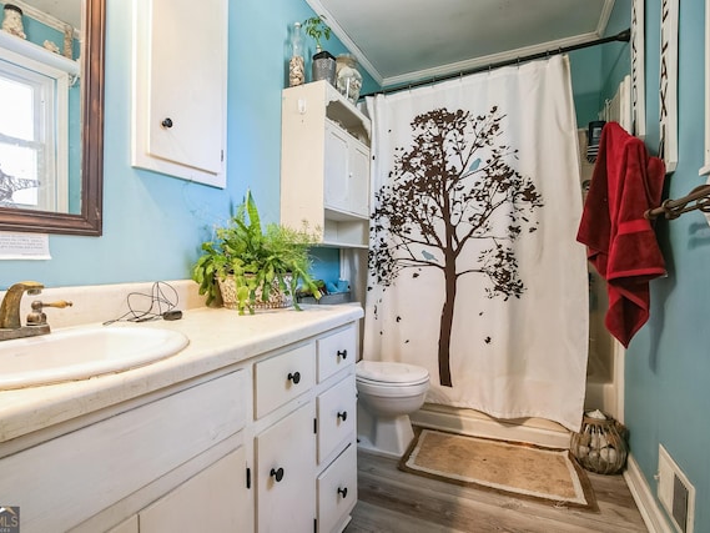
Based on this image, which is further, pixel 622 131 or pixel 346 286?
pixel 346 286

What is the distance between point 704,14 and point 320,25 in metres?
1.77

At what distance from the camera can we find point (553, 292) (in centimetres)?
204

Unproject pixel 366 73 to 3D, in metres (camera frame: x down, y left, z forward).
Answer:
(-1.51, -0.08, 2.79)

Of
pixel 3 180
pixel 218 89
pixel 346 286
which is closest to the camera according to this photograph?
pixel 3 180

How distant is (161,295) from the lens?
45.6 inches

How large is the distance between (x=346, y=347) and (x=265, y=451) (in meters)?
0.49

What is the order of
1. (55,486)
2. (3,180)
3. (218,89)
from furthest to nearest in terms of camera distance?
(218,89), (3,180), (55,486)

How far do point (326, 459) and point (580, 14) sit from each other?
9.28 ft

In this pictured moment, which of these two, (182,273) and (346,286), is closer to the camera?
(182,273)

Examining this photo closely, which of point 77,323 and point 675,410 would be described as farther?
point 675,410

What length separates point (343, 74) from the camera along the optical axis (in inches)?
81.2

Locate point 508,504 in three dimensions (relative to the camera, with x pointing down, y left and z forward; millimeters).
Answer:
(1015, -651, 1550)

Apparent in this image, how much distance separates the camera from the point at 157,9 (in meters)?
1.16

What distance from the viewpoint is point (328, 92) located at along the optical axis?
72.4 inches

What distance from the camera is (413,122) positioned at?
2.32 m

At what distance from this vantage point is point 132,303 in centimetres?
107

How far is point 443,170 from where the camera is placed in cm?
224

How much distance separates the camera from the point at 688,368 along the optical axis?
1.16 meters

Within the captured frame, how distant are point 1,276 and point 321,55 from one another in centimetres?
173

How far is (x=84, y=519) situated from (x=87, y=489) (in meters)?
0.04

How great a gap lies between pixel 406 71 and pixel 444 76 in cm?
78

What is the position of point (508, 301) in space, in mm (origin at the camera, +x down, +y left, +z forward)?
(202, -884, 2105)
